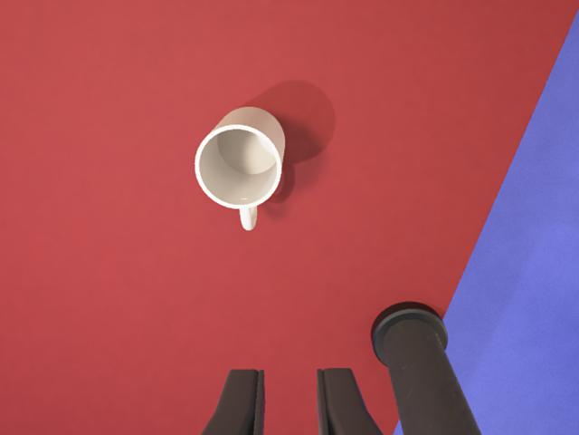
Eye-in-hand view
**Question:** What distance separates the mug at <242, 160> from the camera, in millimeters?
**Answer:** 519

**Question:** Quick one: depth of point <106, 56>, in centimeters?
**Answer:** 48.8

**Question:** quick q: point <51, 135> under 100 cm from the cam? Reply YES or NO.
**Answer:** YES

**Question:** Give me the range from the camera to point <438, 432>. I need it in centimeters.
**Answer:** 39.5

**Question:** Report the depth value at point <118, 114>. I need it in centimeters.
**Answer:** 50.8

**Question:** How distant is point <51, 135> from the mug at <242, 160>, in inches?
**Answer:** 8.1

